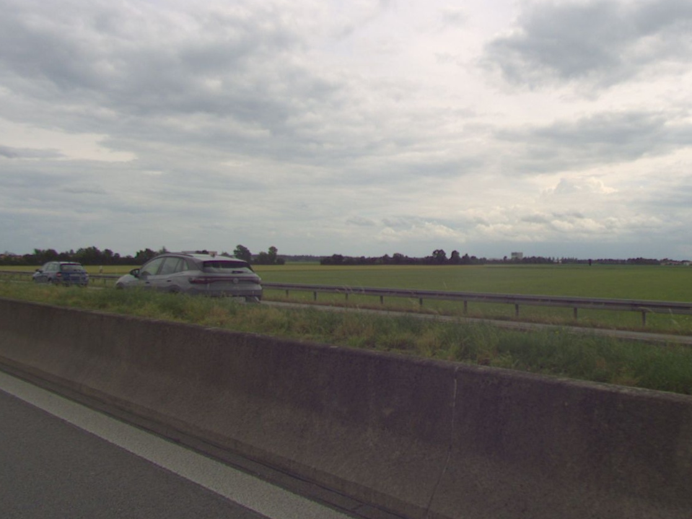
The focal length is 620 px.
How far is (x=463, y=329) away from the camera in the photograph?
595 inches

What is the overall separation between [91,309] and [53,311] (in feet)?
2.16

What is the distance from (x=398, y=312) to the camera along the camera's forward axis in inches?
244

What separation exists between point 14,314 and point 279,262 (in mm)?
4068

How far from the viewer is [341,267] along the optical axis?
11764 mm

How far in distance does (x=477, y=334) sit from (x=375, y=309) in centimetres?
829

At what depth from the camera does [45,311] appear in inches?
336

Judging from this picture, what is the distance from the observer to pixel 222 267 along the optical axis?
42.0 ft

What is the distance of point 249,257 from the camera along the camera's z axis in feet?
40.4

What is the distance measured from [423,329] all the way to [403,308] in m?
9.91

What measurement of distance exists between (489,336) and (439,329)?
6.19ft

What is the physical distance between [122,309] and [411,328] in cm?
840

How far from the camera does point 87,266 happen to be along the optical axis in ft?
101

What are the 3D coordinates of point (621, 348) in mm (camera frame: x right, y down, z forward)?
(5183, 1643, 11153)

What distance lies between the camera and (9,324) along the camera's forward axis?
9548mm

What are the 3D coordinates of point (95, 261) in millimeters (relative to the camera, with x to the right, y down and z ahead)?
(-11439, 39, 30304)

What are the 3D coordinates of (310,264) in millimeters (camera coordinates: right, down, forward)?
(-604, 81, 11218)

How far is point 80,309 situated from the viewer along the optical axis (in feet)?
27.7
